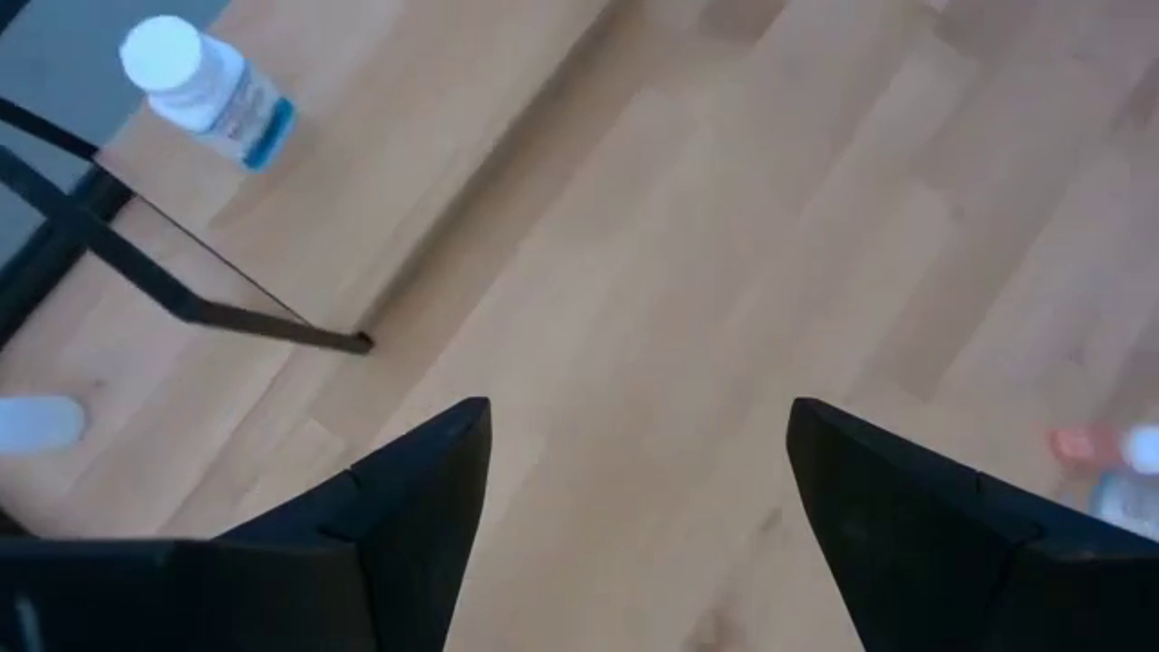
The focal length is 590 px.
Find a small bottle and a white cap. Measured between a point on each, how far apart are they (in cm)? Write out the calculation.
Small bottle: pixel (210, 93), depth ≈ 29.6 cm
White cap: pixel (163, 47), depth ≈ 28.4 cm
Gap in the image plane ≈ 2.3 cm
Depth gap = 29.6 - 28.4 = 1.2 cm
Straight-line distance = √(gap in the image plane² + depth gap²) = √(2.3² + 1.2²) = 2.6 cm
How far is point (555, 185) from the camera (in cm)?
41.0
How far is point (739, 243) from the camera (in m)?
0.404
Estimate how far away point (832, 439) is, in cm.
8.9
